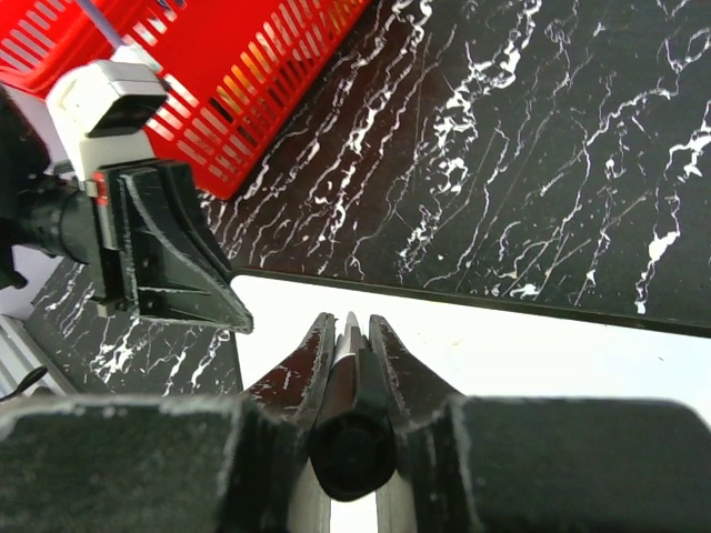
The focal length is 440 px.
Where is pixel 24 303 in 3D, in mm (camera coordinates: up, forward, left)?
(-50, 668, 521)

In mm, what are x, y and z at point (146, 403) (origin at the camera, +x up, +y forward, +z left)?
(-11, 35, 17)

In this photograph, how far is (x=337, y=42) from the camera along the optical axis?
1.898ft

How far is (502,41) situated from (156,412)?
54.1 cm

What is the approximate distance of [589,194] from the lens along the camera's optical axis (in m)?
0.363

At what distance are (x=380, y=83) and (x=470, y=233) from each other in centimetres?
24.7

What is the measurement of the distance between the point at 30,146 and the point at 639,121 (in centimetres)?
46.8

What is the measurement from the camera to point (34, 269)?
2.170 ft

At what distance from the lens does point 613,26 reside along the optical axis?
0.422 meters

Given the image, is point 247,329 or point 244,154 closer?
point 247,329

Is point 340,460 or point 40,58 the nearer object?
point 340,460

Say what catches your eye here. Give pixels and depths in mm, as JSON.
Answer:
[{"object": "dark pen", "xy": [352, 444], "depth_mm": 76}]

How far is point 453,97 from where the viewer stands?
469 millimetres

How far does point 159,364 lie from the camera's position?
48.8 cm

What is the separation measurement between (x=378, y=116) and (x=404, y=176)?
100 millimetres

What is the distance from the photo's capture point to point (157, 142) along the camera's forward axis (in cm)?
43.8

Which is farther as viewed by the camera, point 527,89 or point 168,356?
point 168,356

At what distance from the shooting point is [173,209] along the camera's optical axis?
0.289m
